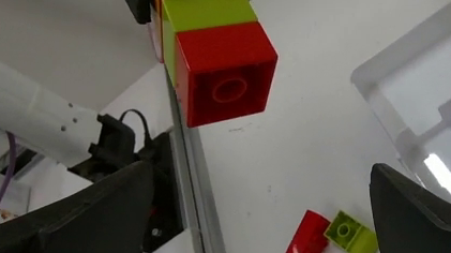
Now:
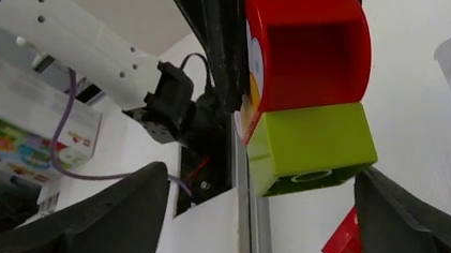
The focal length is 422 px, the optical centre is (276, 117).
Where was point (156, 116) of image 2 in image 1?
[103, 167]
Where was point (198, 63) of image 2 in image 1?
[135, 117]
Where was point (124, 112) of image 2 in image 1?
[70, 169]
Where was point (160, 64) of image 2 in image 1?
[99, 117]
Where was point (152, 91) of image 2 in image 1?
[95, 142]
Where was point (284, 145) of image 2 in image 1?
moved
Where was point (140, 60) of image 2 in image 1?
[80, 114]
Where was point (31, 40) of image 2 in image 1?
out of view
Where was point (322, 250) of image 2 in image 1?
out of view
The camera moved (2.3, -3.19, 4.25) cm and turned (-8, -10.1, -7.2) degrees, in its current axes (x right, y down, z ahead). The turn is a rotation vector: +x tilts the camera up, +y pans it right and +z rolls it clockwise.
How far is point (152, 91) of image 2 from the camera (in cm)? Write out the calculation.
Match in image 1: (95, 142)
Lens distortion: small
With the camera's turn undone = (95, 142) rotated by (8, 10.1, 7.2) degrees = (179, 66)
Parallax in x = 179 - 152 = 27 px
Pixels from centre = 179 - 276 = -97 px
Depth = (focal length * move right - pixels from centre * move ahead) / parallax = (422 * 2.3 - (-97) * 4.25) / 27 = (970.6 - (-412.25)) / 27 = 1382.85 / 27 = 51.2 cm
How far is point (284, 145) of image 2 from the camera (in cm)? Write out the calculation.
Match in image 1: it moved, so can't triangulate
Estimated depth: about 11.7 cm
